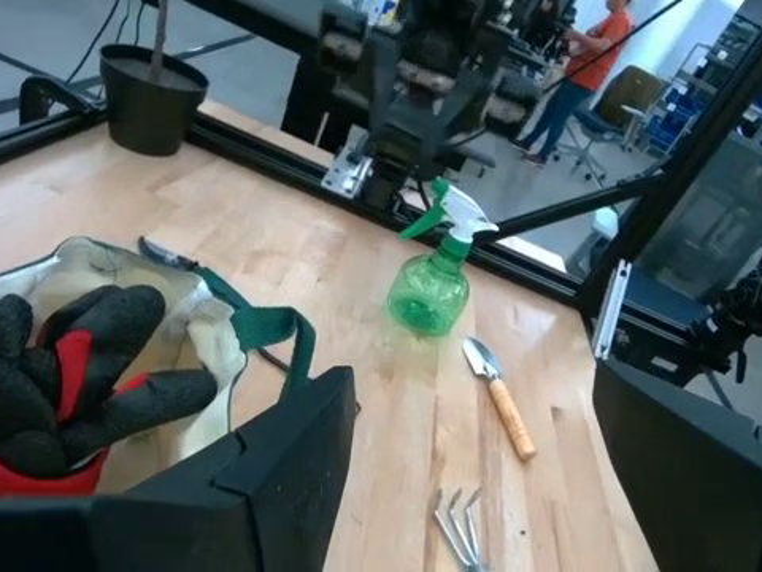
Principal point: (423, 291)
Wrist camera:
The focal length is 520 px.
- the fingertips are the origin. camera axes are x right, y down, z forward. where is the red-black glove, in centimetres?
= (-17.4, 3.2, 11.3)
